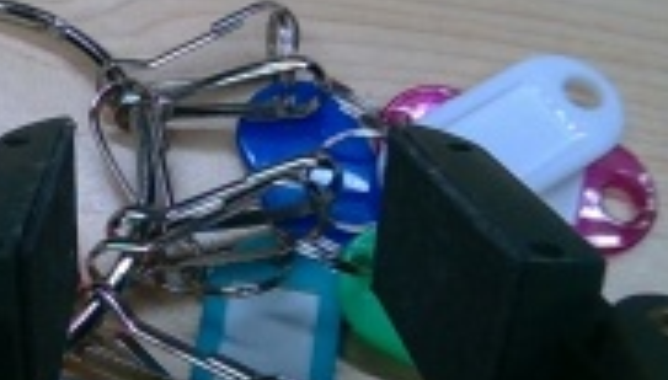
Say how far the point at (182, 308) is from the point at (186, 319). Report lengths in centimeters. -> Around 0.2 cm.
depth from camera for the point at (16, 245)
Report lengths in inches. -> The point at (16, 245) sits about 2.8 in away.
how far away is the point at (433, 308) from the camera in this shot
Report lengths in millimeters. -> It's 92 mm away.
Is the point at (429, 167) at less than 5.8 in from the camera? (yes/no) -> yes
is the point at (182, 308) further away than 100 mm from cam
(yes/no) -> yes
